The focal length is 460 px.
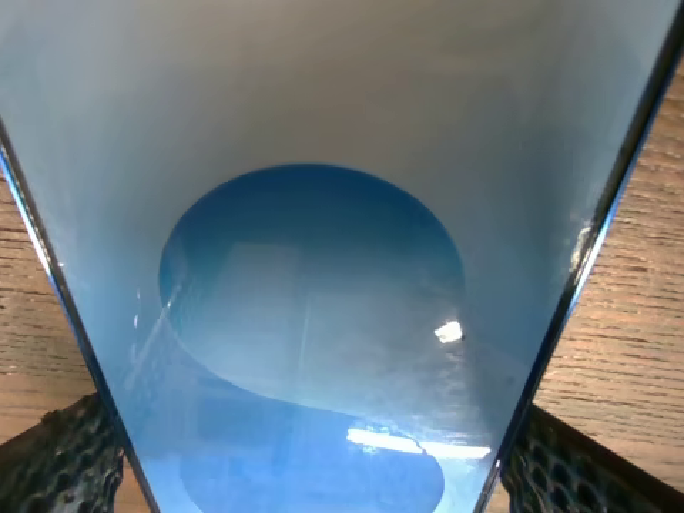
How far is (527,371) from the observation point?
0.081 meters

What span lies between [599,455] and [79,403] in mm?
87

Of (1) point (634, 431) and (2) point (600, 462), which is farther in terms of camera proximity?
(1) point (634, 431)

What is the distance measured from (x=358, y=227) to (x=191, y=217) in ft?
0.078

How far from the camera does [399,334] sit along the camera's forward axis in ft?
0.250

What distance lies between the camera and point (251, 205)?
2.52 inches

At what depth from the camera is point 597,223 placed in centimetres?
6.9

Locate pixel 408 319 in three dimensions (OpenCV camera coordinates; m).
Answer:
(0.010, 0.010, 0.075)

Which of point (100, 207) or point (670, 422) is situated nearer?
point (100, 207)

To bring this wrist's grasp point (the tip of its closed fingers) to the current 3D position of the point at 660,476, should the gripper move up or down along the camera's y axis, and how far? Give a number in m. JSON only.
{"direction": "down", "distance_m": 0.020}

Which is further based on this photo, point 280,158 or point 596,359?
point 596,359

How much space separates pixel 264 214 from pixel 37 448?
0.159 feet

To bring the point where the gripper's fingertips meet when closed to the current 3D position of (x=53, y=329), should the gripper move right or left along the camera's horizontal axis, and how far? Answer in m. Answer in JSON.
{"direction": "left", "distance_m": 0.048}

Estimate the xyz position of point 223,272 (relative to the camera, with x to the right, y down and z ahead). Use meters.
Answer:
(-0.018, 0.002, 0.069)

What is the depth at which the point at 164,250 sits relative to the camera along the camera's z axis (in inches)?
2.63

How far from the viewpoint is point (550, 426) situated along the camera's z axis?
0.084 m

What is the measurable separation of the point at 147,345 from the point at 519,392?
65 millimetres

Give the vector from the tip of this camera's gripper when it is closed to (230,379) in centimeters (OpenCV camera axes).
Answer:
(-1.4, -1.3, -1.6)

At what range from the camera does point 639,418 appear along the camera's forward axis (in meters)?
0.102

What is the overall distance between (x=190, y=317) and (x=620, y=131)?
66 millimetres

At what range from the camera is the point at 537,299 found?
0.074m

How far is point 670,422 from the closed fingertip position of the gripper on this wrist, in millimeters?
77

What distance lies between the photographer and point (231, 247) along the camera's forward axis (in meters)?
0.067

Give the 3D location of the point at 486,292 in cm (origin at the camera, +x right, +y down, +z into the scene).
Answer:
(2.2, 0.6, 7.3)

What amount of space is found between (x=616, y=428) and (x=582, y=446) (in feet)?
0.122
